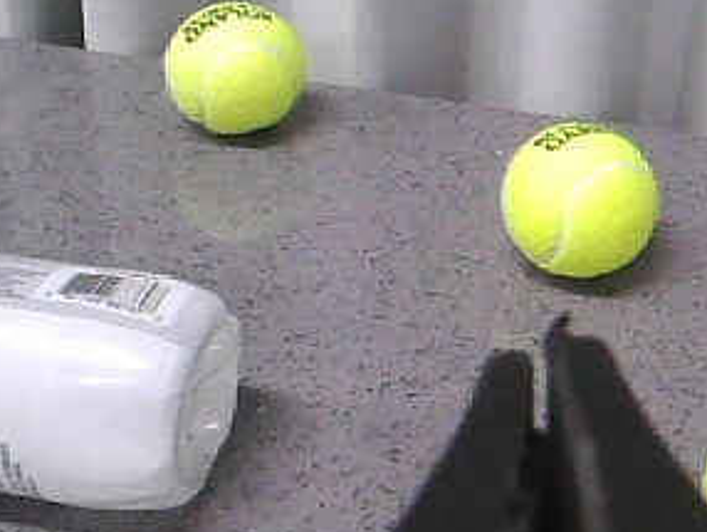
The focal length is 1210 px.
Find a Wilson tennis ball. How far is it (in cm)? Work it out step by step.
Position in the image: (233, 58)
Opposite edges: (166, 68), (305, 68)
Size in the image = 305 − 166 = 139 px
True size ≈ 6.7 cm
Depth = focal length × true size / size in the image = 1210 × 6.7 / 139 = 58.3 cm
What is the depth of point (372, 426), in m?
0.44
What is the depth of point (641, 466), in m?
0.09
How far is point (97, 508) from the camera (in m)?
0.38
